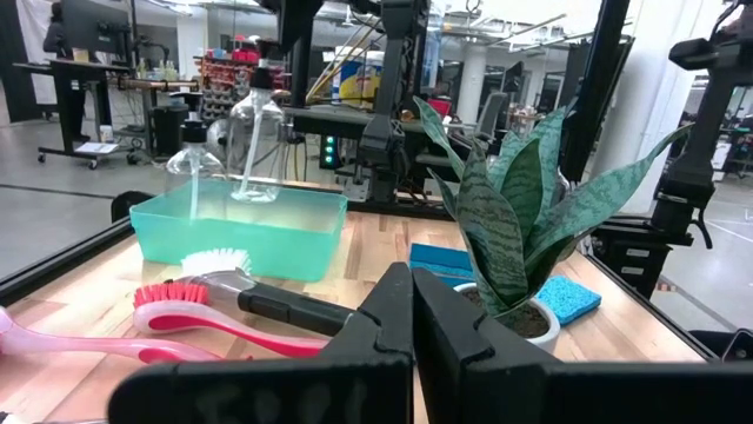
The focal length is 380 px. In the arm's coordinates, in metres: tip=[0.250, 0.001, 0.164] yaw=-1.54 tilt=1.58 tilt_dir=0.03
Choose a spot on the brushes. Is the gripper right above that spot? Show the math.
Brushes: at (206, 309)
Where the gripper would land: below the picture
Error right in the picture: about -0.156 m
Error up in the picture: about 0.211 m
Picture right, in the arm's axes = (cos(yaw), sin(yaw)) = (cos(-1.54), sin(-1.54)) = (0.031, -1.000)
Picture up, in the arm's axes = (-sin(yaw), cos(yaw)) = (1.000, 0.031)
Move = error right * picture right + error up * picture up = -0.156 * (0.031, -1.000) + 0.211 * (1.000, 0.031) = (0.206, 0.163) m
Target = tip + move = (0.250, 0.001) + (0.206, 0.163) = (0.456, 0.164) m
Length of the move = sqrt(0.206^2 + 0.163^2) = 0.263 m
Lined up (within 0.02 m)? 0.263 >= 0.02, so no
